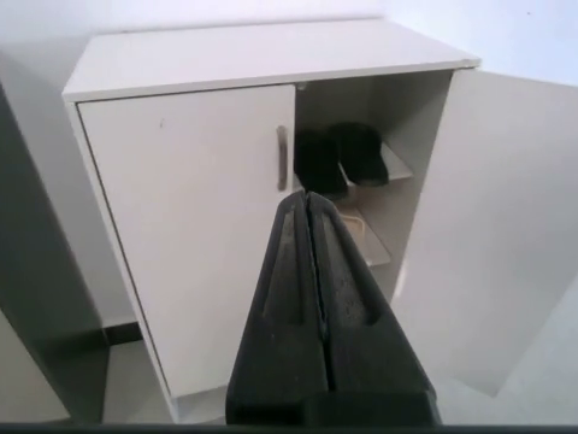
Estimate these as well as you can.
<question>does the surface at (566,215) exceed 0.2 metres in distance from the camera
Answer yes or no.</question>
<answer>yes</answer>
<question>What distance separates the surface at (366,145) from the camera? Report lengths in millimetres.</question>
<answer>about 698 millimetres</answer>
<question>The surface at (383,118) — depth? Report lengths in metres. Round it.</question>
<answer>about 0.74 metres</answer>
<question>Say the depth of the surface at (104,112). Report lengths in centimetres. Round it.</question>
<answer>about 41 centimetres</answer>
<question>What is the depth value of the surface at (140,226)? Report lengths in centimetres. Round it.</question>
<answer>about 50 centimetres</answer>
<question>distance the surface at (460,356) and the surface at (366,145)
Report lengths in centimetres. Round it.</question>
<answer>about 44 centimetres</answer>
